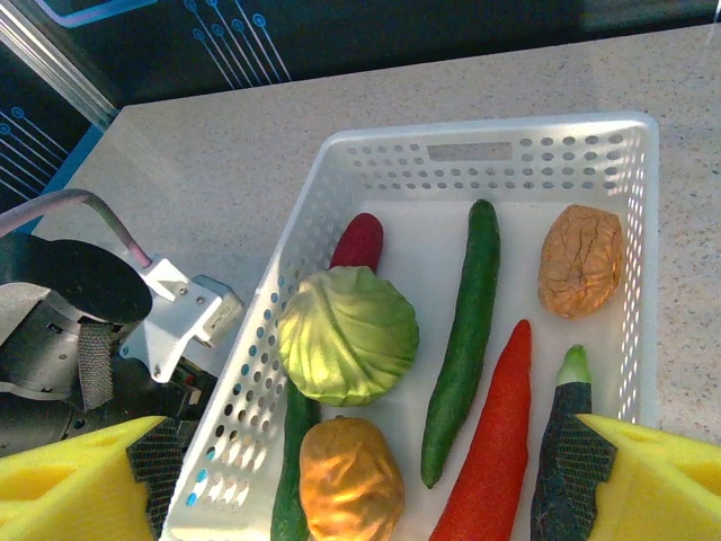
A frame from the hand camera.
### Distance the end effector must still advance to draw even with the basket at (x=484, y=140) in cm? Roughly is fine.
Approximately 28 centimetres.

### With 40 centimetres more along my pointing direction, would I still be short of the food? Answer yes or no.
No.

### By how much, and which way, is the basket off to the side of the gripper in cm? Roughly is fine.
Right 9 centimetres.

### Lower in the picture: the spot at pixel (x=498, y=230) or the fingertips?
The fingertips.

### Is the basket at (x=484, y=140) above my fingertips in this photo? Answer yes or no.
Yes.

